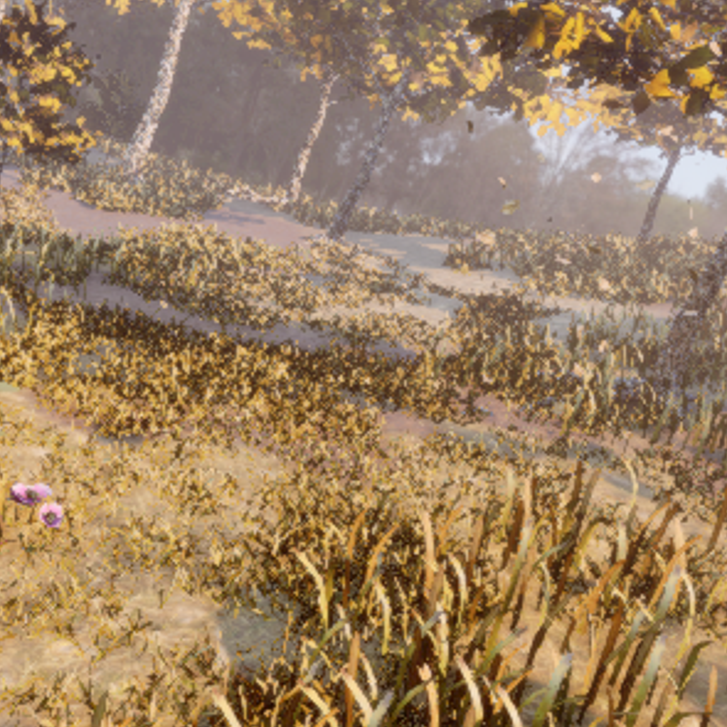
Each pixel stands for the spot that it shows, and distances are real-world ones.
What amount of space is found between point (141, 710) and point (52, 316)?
35.9 ft

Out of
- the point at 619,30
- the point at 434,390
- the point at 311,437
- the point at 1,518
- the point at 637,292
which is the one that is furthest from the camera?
the point at 637,292

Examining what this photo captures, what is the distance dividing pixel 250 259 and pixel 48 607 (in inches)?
944

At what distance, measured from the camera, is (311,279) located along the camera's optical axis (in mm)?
29846

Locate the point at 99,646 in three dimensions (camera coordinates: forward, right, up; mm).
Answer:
(6887, -2489, -2674)

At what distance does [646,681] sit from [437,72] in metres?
33.6

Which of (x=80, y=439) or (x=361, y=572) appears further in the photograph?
(x=80, y=439)

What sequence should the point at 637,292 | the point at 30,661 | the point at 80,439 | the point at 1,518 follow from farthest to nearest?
1. the point at 637,292
2. the point at 80,439
3. the point at 1,518
4. the point at 30,661

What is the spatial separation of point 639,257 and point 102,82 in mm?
35942

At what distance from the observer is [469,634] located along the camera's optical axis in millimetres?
8109

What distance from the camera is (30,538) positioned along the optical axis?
28.0ft

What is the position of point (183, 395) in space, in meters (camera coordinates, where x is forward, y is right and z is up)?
(12.97, -3.09, -0.58)

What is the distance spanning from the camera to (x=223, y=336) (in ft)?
56.3

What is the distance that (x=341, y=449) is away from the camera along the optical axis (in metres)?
12.7

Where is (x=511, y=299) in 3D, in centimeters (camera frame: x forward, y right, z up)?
(2901, 485, 204)

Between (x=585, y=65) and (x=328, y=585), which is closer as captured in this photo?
(x=328, y=585)

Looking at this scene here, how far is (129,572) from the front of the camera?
8.28 meters

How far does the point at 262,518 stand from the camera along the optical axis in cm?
958

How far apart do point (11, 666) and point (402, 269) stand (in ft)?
101

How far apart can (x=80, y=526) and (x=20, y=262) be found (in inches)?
594

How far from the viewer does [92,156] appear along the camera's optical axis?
2427 inches

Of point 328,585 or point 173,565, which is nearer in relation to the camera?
point 328,585

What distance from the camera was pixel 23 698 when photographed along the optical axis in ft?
18.8
